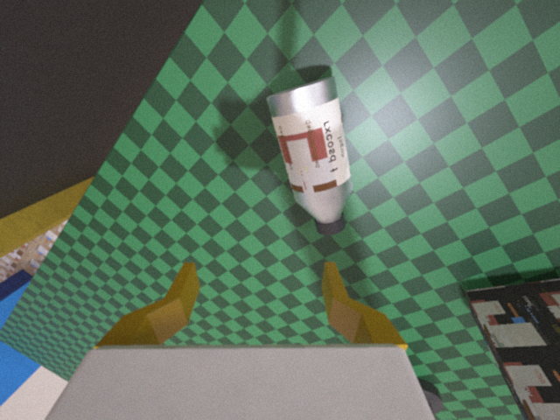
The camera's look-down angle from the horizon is 57 degrees.
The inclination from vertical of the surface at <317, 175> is 84 degrees.
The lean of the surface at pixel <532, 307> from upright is 0 degrees.
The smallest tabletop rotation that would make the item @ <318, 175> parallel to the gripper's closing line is 73 degrees.
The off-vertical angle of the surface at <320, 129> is 63 degrees.
